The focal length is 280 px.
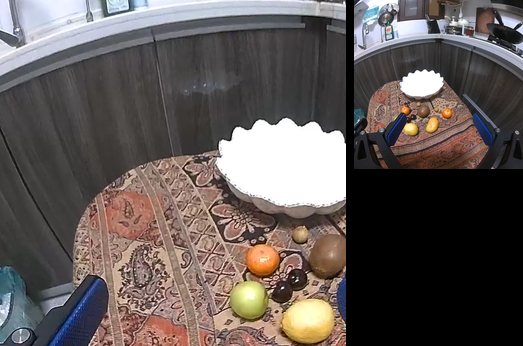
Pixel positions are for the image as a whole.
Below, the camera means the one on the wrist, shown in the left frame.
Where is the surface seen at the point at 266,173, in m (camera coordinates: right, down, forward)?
(0.186, -0.001, 0.531)

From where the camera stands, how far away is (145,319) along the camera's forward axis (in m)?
0.33

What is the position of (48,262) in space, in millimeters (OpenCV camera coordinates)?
(-414, 274, 808)

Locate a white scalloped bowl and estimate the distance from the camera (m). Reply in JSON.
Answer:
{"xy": [294, 181], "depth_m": 0.499}

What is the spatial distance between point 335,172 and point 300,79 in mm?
342

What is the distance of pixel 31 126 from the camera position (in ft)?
1.93

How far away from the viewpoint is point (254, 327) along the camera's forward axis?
293 mm

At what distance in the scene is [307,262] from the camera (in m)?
0.36

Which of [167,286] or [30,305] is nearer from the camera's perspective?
[167,286]

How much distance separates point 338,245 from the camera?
31.5 cm

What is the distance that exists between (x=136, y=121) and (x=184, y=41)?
0.22 m

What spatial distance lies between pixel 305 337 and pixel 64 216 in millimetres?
672

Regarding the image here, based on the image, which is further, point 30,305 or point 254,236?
point 30,305

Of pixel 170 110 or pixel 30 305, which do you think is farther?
pixel 30 305

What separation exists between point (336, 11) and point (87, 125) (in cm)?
65.5

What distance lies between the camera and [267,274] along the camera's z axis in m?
0.35

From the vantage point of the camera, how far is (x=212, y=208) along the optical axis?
48.8 cm

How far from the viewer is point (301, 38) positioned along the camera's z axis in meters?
0.62

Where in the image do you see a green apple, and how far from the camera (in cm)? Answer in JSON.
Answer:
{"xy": [248, 299], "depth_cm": 29.2}
